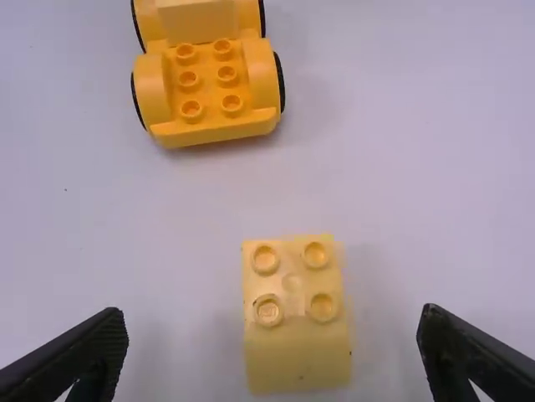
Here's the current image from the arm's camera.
What is the projected distance from the fingertips to the plain-sided yellow block along the approach direction? Roughly is fine. 86 mm.
To point my fingers straight at the plain-sided yellow block, up or down in my image? Up.
How should the jaws travel relative to themselves to get to the small pale-yellow brick? Roughly is fine. Right 8 mm, up 2 mm, forward 2 mm.
How far across, left or right, is the plain-sided yellow block from the jaws? Roughly is fine. Left 30 mm.
